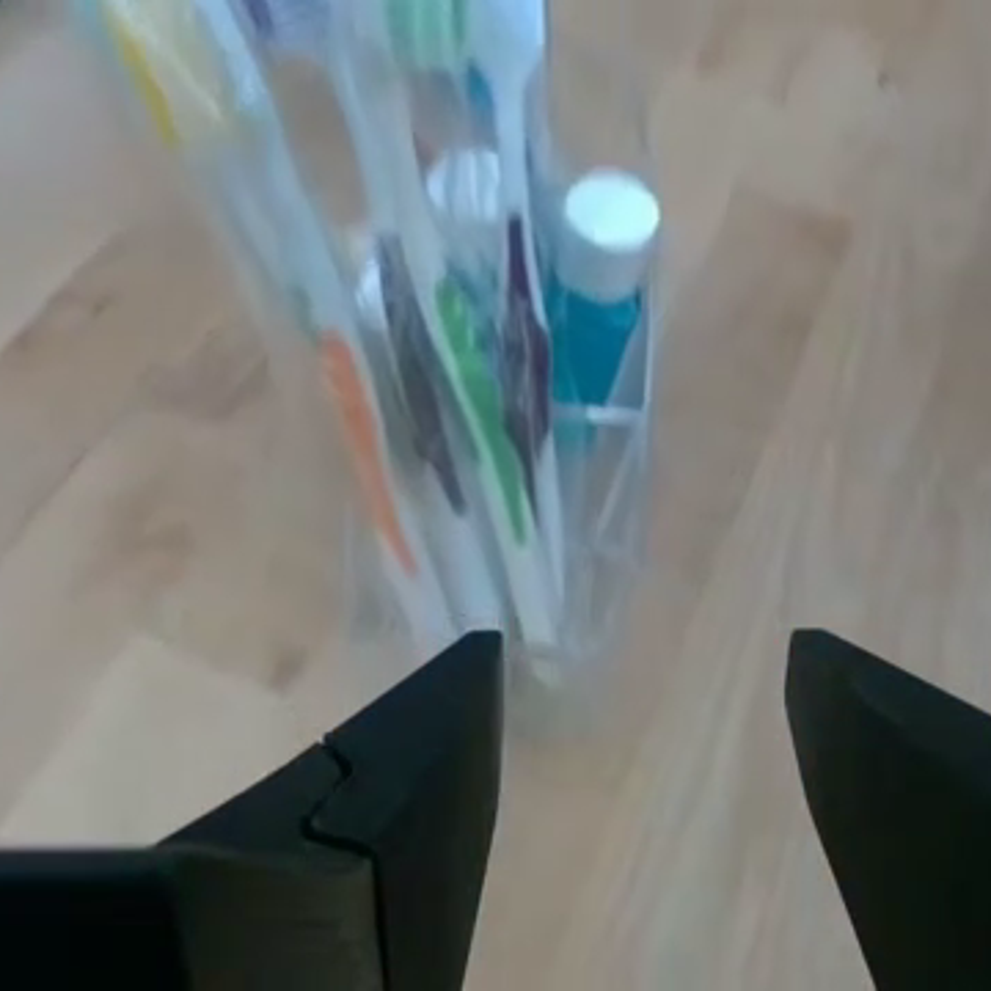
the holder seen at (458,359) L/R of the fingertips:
Left
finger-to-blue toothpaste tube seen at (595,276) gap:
125 millimeters
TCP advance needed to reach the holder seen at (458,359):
72 millimeters
